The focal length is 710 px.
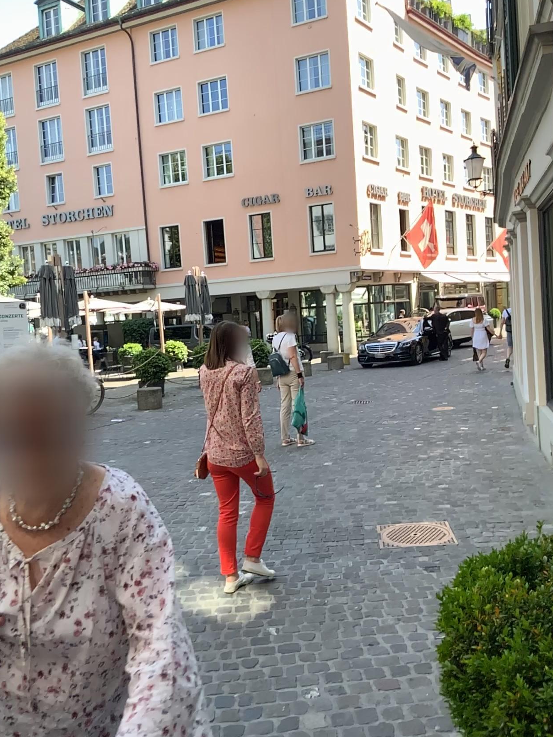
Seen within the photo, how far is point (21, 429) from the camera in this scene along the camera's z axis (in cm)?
123

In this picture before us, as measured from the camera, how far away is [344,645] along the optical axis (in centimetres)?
339

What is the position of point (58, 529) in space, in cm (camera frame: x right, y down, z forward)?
(-41, 30, 133)

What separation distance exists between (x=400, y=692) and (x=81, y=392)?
2.22 m

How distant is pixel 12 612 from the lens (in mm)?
1327

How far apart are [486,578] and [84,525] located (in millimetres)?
780

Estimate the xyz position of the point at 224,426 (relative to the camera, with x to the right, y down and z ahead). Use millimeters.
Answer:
(-306, 339, 4171)

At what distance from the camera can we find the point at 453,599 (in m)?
1.38

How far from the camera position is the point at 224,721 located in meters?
2.85

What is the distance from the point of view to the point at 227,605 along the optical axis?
13.3ft

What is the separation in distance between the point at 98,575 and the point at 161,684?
0.74ft

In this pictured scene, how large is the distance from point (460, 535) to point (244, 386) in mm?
1801

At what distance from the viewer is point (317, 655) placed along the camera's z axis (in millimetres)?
3311

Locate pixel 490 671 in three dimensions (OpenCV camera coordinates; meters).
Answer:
(0.36, 0.51, 1.19)

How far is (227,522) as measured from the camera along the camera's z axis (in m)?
4.29

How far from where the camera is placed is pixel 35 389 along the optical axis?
1241 millimetres
